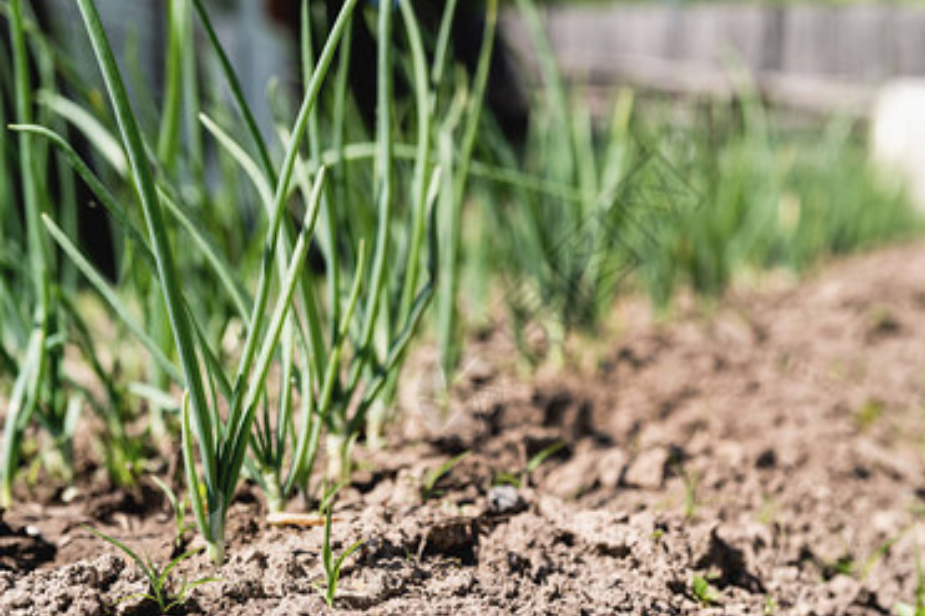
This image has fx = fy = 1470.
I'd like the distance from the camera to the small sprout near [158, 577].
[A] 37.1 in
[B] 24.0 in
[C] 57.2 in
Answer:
[B]
